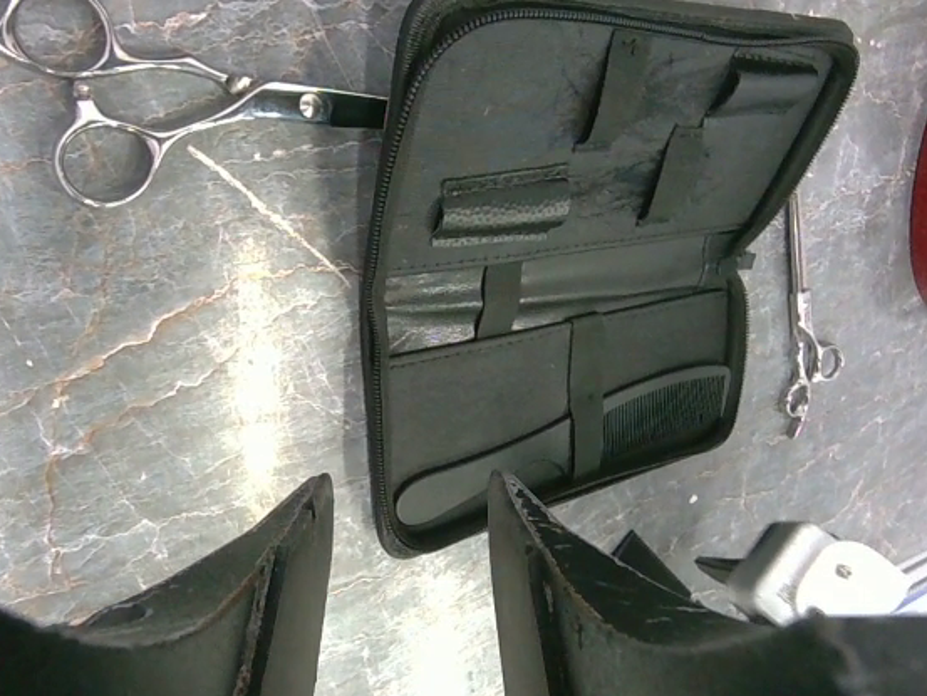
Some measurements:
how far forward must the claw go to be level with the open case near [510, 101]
The gripper's remaining advance to be level with the open case near [510, 101] is 12.7 cm.
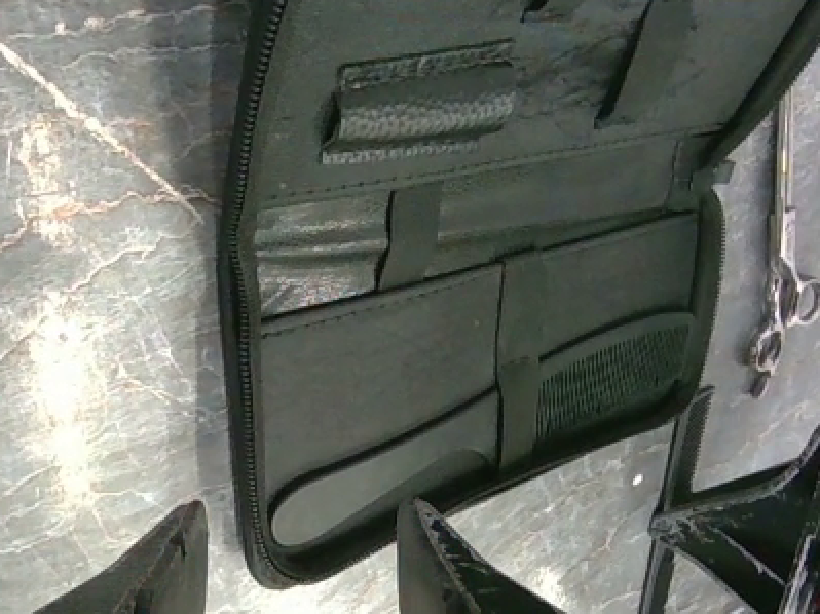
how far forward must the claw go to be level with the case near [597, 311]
The gripper's remaining advance to be level with the case near [597, 311] is 13.8 cm.
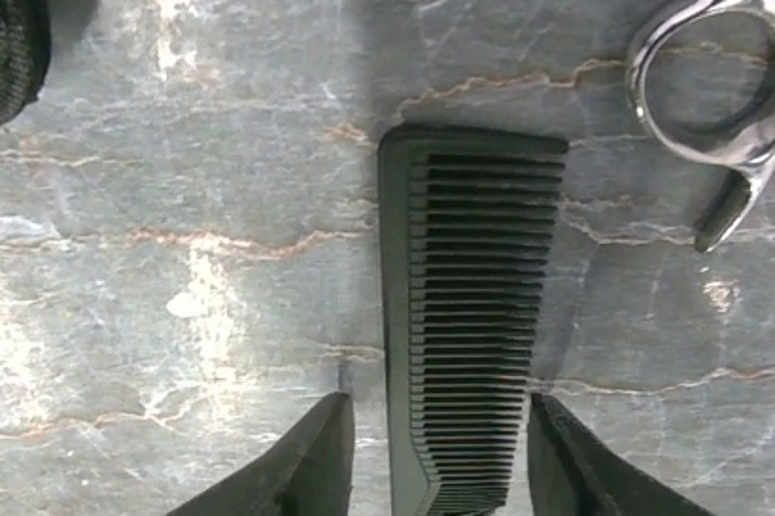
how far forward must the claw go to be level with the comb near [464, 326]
The gripper's remaining advance to be level with the comb near [464, 326] is 0.5 cm.
